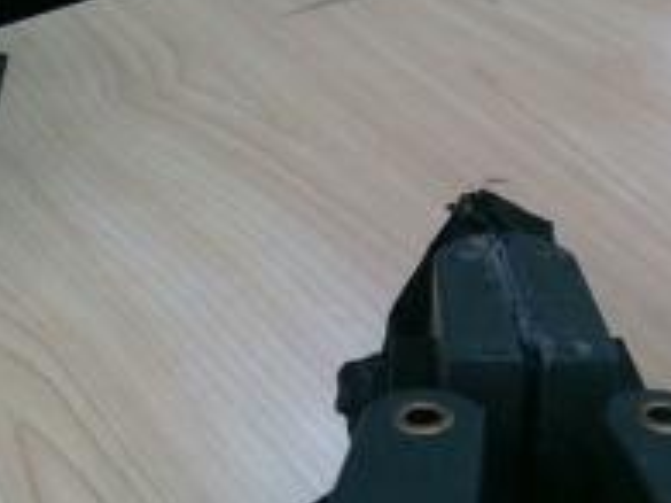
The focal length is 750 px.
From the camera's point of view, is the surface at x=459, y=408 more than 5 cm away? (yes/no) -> yes
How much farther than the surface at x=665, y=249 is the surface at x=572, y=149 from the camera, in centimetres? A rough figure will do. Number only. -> 4
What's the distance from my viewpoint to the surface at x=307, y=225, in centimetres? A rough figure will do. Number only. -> 27
